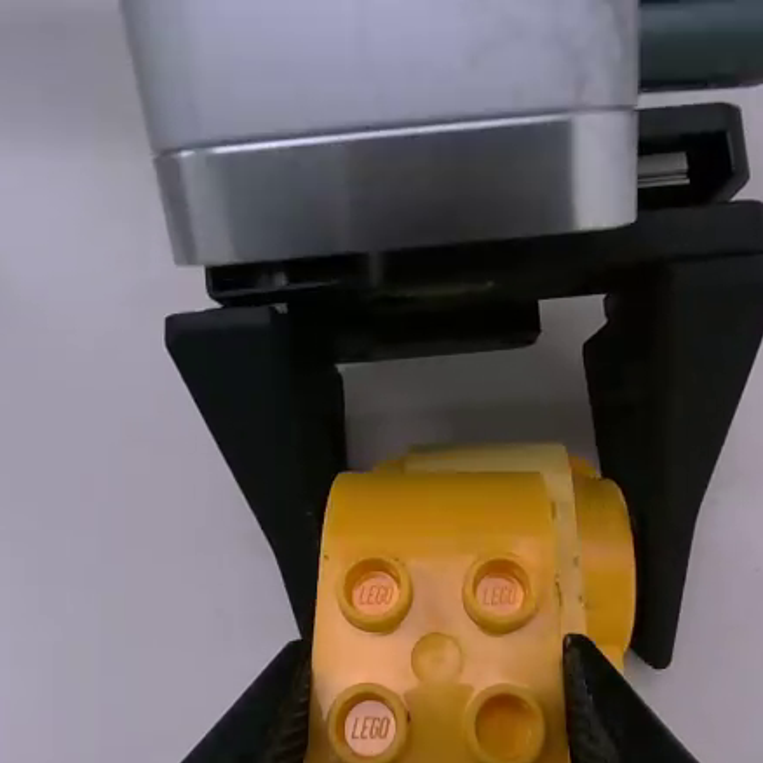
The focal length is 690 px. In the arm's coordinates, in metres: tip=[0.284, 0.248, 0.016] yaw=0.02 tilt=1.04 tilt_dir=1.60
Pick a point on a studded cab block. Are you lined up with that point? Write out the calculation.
Studded cab block: pixel (438, 659)
Where the gripper would land if it went straight down: (435, 676)
Offset right in the image: about 0.000 m
Offset up in the image: about -0.001 m
Image right, in the arm's axes = (cos(yaw), sin(yaw)) = (cos(0.02), sin(0.02)) = (1.000, 0.020)
Image up, in the arm's axes = (-sin(yaw), cos(yaw)) = (-0.020, 1.000)
Move = offset right * image right + offset up * image up = 0.000 * (1.000, 0.020) + (-0.001) * (-0.020, 1.000) = (0.000, -0.001) m
Target = tip + move = (0.284, 0.248) + (0.000, -0.001) = (0.284, 0.247) m
Distance to move = sqrt(0.000^2 + (-0.001)^2) = 0.001 m
Lined up (within 0.02 m)? 0.001 < 0.02, so yes
